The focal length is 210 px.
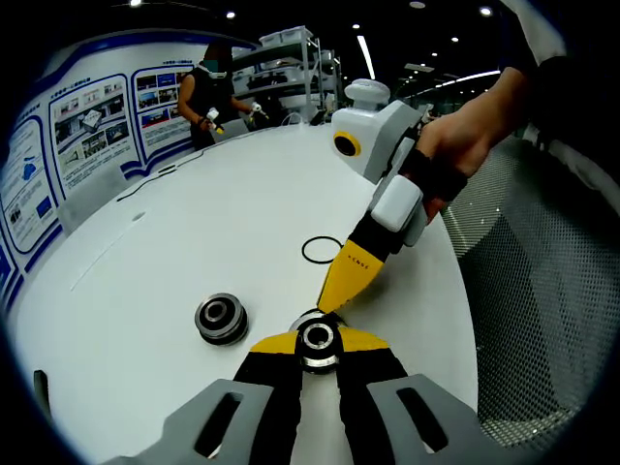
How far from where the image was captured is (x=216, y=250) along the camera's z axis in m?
0.232

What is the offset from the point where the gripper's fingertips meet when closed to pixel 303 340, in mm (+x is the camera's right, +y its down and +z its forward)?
(-10, 6, 1)

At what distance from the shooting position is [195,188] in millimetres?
434

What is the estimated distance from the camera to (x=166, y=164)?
182.8 centimetres

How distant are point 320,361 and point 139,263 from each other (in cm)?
28.0

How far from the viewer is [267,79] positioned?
190.3 cm

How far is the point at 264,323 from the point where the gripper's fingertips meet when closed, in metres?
0.057

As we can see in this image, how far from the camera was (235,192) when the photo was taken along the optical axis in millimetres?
374

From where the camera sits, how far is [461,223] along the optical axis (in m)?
0.246

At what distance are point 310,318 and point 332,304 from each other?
22mm

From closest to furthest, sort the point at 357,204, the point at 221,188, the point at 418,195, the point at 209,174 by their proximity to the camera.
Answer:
1. the point at 418,195
2. the point at 357,204
3. the point at 221,188
4. the point at 209,174

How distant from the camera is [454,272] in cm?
17.4

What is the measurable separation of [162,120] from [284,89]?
157.5 centimetres

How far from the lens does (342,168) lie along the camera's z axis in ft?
1.444

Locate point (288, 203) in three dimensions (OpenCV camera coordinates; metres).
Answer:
(-0.040, -0.053, 0.314)

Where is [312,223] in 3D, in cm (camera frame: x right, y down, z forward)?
(-0.2, -1.9, 26.4)

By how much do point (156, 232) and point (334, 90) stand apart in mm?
3471

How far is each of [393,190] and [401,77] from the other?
655.7 cm

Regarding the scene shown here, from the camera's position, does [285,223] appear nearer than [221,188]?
Yes

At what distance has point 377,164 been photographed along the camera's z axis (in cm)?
16.4

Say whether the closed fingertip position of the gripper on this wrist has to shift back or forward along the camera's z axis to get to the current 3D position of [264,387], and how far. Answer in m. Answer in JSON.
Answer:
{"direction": "back", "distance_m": 0.060}

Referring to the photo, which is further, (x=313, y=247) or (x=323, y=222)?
(x=323, y=222)

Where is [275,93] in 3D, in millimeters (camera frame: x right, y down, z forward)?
(-535, -2004, 2303)

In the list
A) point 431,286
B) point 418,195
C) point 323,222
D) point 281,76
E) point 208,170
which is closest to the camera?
point 418,195

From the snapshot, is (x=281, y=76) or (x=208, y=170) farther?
(x=281, y=76)

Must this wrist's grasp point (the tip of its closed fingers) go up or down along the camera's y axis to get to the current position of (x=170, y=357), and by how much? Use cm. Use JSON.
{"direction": "down", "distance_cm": 4.2}

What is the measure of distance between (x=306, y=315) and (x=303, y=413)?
70 millimetres
